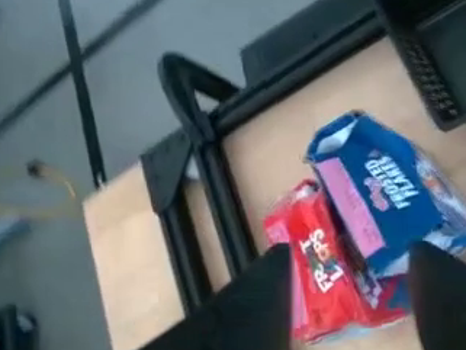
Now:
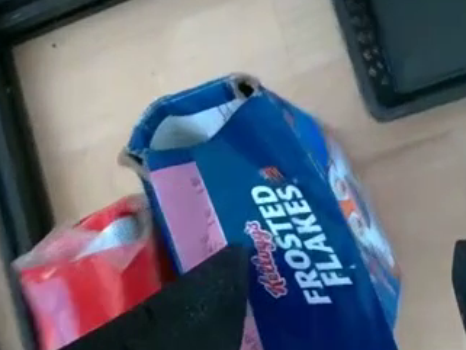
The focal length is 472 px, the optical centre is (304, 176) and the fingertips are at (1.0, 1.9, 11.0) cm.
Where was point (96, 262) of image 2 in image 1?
[299, 203]
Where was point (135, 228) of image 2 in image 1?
[314, 189]
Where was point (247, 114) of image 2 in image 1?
[359, 125]
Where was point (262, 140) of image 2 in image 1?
[368, 136]
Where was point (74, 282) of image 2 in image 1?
[288, 218]
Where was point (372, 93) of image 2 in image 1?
[438, 117]
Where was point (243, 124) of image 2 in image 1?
[358, 131]
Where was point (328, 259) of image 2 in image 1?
[405, 184]
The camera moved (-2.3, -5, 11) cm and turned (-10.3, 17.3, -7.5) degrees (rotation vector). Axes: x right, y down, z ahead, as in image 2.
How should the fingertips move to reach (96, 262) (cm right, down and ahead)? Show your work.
Match in image 1: (299, 203)
Lens distortion: small
Corrected for the turn = (299, 203) rotated by (10.3, -17.3, 7.5) degrees = (153, 106)
Disparity in y = 106 - 262 = -156 px
Pixels from centre = 106 - 176 = -70 px
Depth = (focal length * move down - pixels from centre * move ahead) / disparity = (472 * (-5) - (-70) * 11) / (-156) = (-2360 - (-770)) / (-156) = -1590 / (-156) = 10.2 cm
Right of the camera = (x - centre x) * depth / focal length = (96 - 304) * 10.2 / 472 = -4.5 cm
Down from the camera = (y - centre y) * depth / focal length = (262 - 176) * 10.2 / 472 = 1.9 cm
Offset = (right, down, depth) - fingertips = (-4.5, 1.9, 10.2) - (1.0, 1.9, 11.0) = (-5.5, 0.0, -0.8) cm
Between the fingers? no
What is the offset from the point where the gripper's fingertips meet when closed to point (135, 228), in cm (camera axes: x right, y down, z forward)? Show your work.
Match in image 1: (314, 189)
Lens distortion: small
Corrected for the turn = (314, 189) rotated by (10.3, -17.3, 7.5) degrees = (171, 93)
Disparity in y = 93 - 228 = -135 px
Pixels from centre = 93 - 176 = -83 px
Depth = (focal length * move down - pixels from centre * move ahead) / disparity = (472 * (-5) - (-83) * 11) / (-135) = (-2360 - (-913)) / (-135) = -1447 / (-135) = 10.7 cm
Right of the camera = (x - centre x) * depth / focal length = (135 - 304) * 10.7 / 472 = -3.8 cm
Down from the camera = (y - centre y) * depth / focal length = (228 - 176) * 10.7 / 472 = 1.2 cm
Offset = (right, down, depth) - fingertips = (-3.8, 1.2, 10.7) - (1.0, 1.9, 11.0) = (-4.8, -0.7, -0.3) cm
Between the fingers? maybe
